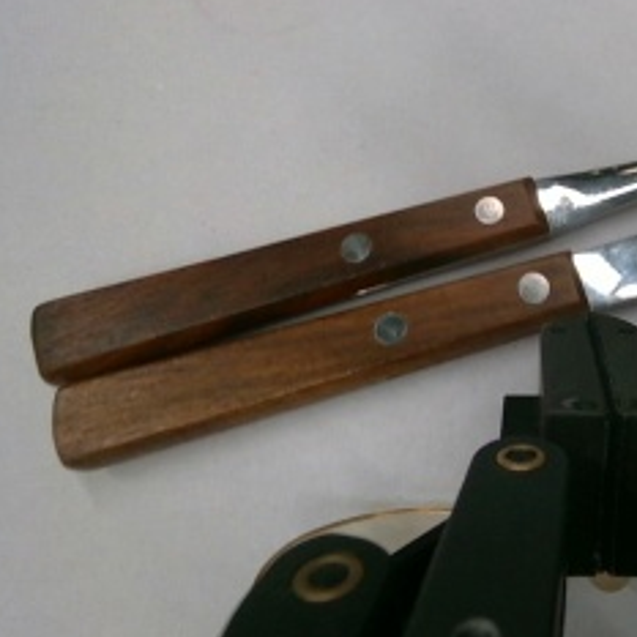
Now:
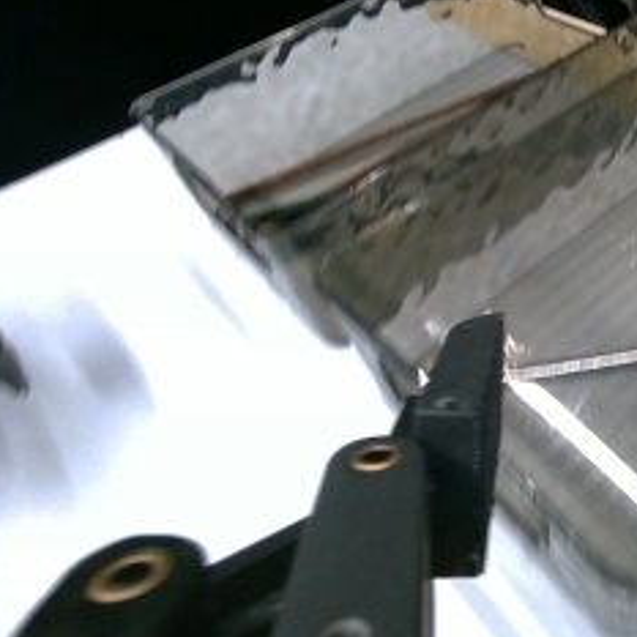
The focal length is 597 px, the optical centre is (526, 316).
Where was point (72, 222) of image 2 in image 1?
out of view
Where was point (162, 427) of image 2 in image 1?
out of view
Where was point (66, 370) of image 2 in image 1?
out of view
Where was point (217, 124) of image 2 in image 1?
out of view
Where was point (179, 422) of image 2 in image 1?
out of view
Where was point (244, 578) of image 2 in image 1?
on the gripper
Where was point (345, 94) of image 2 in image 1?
out of view
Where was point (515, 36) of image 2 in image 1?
out of view
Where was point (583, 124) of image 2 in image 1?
out of view
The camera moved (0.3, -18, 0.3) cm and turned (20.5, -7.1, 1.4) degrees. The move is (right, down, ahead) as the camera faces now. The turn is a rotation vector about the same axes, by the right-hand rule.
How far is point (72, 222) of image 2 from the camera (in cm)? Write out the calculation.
Match in image 1: out of view, so can't triangulate
Depth ≈ 37.6 cm
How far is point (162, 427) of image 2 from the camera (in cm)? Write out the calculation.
Match in image 1: out of view, so can't triangulate
Depth ≈ 27.0 cm
